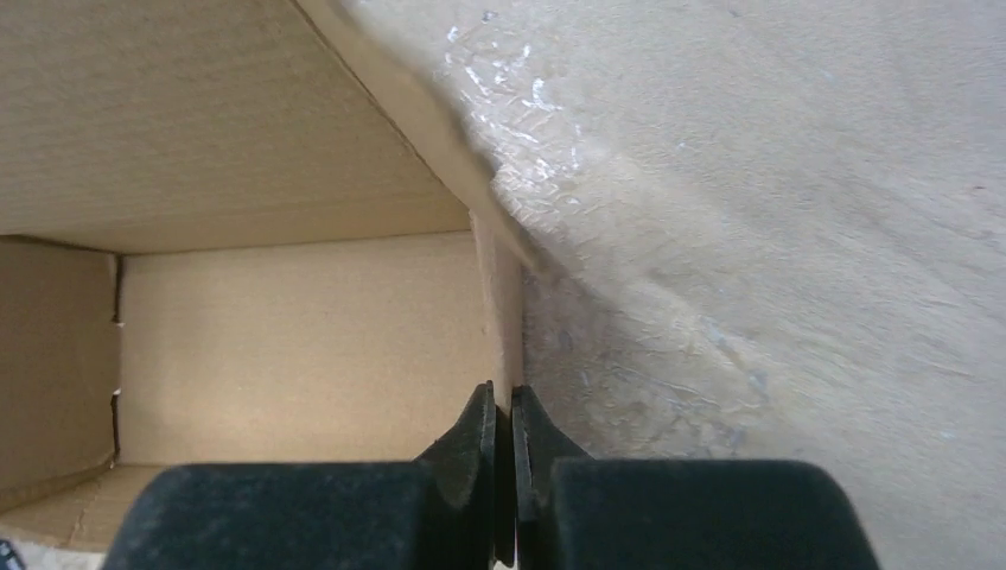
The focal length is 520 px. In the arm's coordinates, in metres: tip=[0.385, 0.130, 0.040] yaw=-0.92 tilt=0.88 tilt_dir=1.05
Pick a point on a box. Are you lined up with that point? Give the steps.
Box: pixel (260, 296)
Where the gripper would land if lowered vertically: (543, 401)
Gap right in the image ~ -0.111 m
Gap up in the image ~ 0.037 m
Image right, in the arm's axes = (cos(yaw), sin(yaw)) = (cos(-0.92), sin(-0.92)) = (0.606, -0.796)
Image up, in the arm's axes = (-sin(yaw), cos(yaw)) = (0.796, 0.606)
Move = gap right * image right + gap up * image up = -0.111 * (0.606, -0.796) + 0.037 * (0.796, 0.606) = (-0.038, 0.111) m
New position = tip + move = (0.385, 0.130) + (-0.038, 0.111) = (0.347, 0.241) m
Length of the move = sqrt((-0.038)**2 + 0.111**2) = 0.117 m
Lined up (within 0.02 m)? 0.117 >= 0.02, so no
